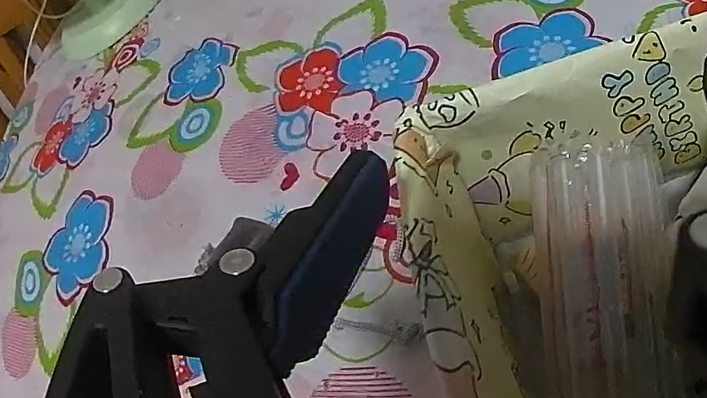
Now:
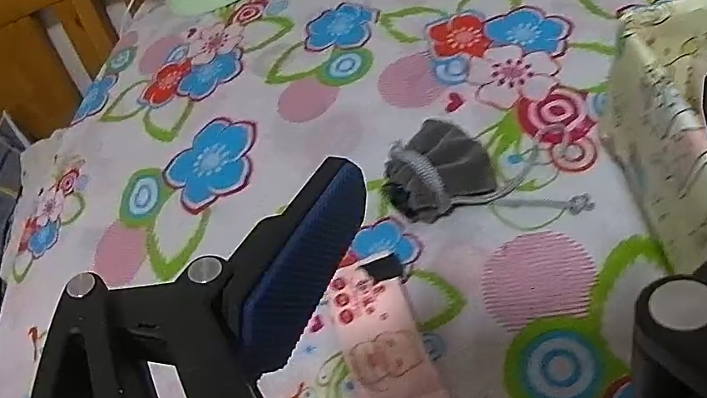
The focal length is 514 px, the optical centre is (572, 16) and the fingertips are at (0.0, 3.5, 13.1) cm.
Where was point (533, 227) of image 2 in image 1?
[357, 359]
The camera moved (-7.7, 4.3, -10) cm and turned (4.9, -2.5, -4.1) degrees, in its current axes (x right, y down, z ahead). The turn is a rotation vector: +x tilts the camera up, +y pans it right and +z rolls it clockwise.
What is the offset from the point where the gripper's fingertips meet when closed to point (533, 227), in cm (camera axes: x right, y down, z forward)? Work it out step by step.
In image 1: (357, 359)
Lens distortion: too large to triangulate
Depth by eye ≈ 26.7 cm
Right of the camera ≈ -2.1 cm
Down from the camera ≈ 11.7 cm
From the fingertips = (right, down, depth) - fingertips = (-2.1, 11.7, 26.7) - (0.0, 3.5, 13.1) = (-2.1, 8.2, 13.6) cm
Between the fingers? no
